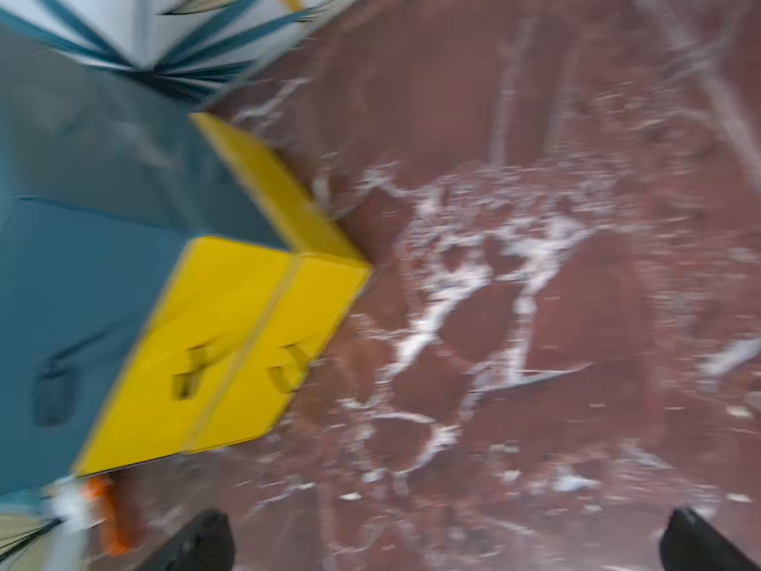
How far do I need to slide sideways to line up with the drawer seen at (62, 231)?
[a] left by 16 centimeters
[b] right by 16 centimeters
[a] left by 16 centimeters

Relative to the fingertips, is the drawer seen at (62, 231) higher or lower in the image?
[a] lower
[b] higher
[b] higher

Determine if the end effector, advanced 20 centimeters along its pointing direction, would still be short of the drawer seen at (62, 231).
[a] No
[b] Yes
[a] No

